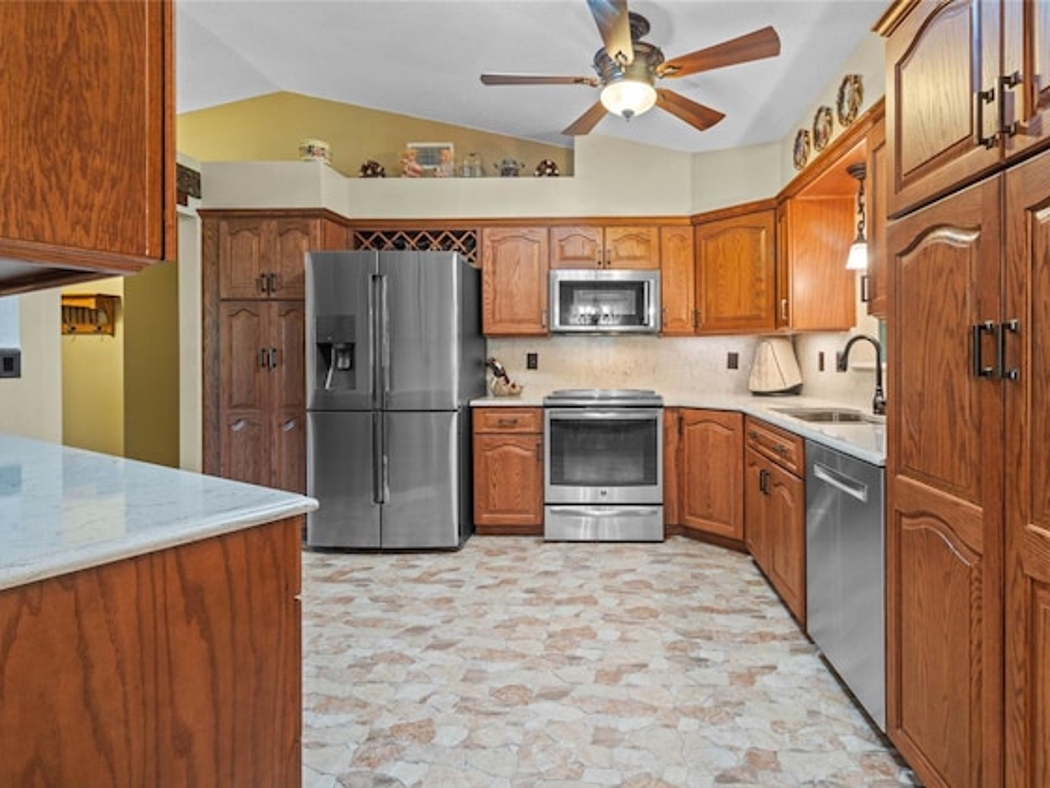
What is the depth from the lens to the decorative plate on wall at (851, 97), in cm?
270.8
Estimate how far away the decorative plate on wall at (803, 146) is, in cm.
337.3
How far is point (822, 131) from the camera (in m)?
3.05
